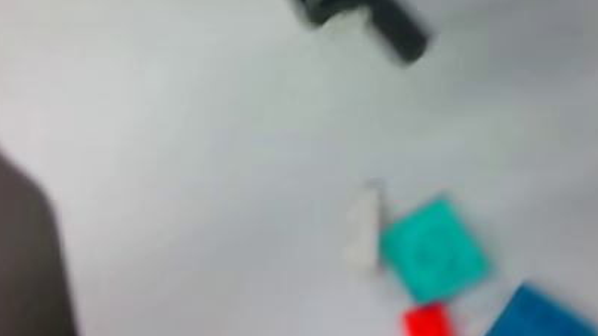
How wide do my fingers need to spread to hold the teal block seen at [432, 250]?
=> roughly 3.2 centimeters
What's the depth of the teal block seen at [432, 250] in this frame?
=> Roughly 33.9 centimeters.
